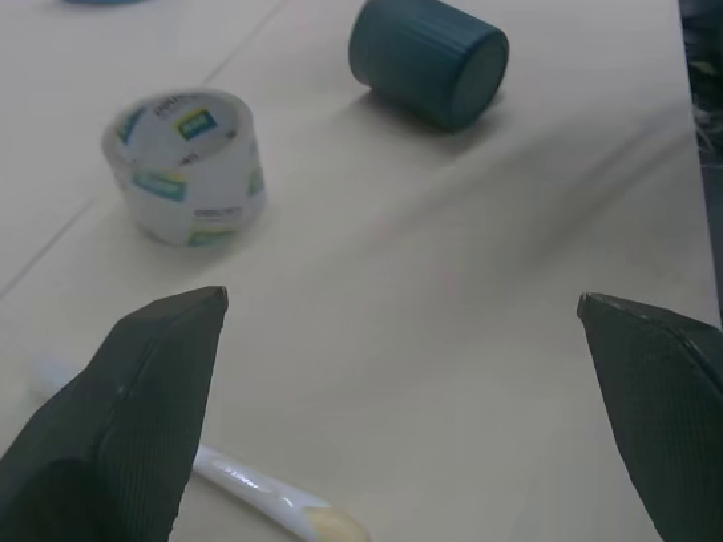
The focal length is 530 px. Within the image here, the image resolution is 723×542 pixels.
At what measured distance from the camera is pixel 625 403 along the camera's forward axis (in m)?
0.09

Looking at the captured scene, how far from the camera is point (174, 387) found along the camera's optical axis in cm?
7.5

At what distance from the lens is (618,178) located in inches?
13.95

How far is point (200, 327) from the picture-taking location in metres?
0.09

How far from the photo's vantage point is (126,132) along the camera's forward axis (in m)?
0.31

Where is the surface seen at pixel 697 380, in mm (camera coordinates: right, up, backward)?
(44, -14, -67)

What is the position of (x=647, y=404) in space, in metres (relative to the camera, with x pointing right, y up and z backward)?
(0.044, -0.020, -0.079)

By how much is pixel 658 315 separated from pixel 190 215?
26.9cm

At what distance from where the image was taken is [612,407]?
90 mm

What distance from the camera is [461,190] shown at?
13.67 inches

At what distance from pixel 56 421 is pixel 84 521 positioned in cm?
1.2

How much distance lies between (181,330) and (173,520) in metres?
0.03

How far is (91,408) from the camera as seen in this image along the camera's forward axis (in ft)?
0.20

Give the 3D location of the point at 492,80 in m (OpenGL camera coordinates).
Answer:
(0.092, 0.135, -0.369)

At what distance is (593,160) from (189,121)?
0.898 feet

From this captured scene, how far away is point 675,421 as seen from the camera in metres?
0.07

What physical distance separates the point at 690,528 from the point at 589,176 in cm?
32.6

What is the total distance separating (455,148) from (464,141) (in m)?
0.01
